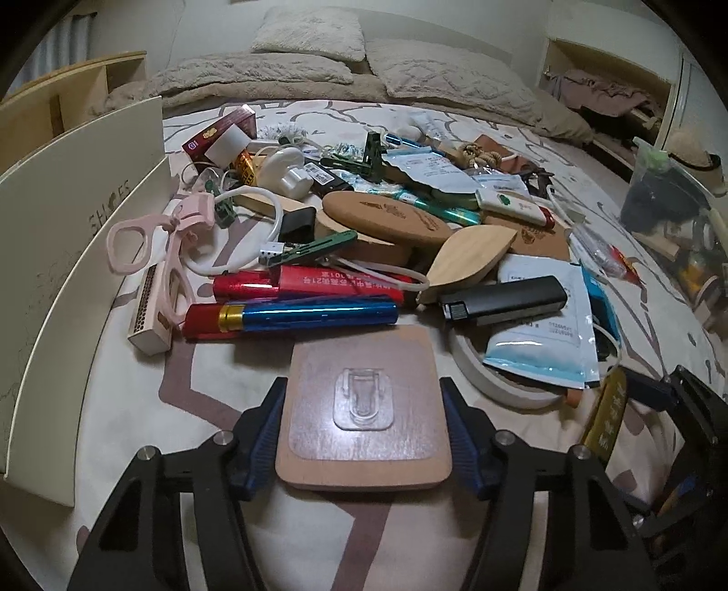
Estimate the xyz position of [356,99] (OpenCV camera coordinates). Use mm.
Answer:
(-12, -611, 635)

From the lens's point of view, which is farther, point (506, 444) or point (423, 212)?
point (423, 212)

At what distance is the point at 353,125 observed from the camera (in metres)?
0.407

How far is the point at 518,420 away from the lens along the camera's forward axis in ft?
0.377

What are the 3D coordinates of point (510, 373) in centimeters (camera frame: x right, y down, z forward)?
(7.5, 3.1, 12.4)

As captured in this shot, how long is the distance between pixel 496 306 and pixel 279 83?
0.820m

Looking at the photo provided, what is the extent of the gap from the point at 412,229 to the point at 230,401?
0.453 feet

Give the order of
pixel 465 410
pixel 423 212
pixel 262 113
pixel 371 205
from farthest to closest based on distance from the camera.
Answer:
pixel 262 113
pixel 423 212
pixel 371 205
pixel 465 410

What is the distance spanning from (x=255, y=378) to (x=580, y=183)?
2.412 ft

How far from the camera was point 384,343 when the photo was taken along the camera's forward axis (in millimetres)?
123

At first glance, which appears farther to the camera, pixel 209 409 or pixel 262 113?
pixel 262 113

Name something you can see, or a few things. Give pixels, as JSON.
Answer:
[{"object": "cream shoe box", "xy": [68, 218]}, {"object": "clear hook", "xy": [364, 404]}]

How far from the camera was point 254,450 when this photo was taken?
2.83 inches

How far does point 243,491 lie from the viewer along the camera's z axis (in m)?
0.060

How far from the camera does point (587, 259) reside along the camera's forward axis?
219mm

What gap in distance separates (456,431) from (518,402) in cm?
5.4

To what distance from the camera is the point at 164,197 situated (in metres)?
0.216

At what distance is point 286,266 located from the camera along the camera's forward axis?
0.142 m
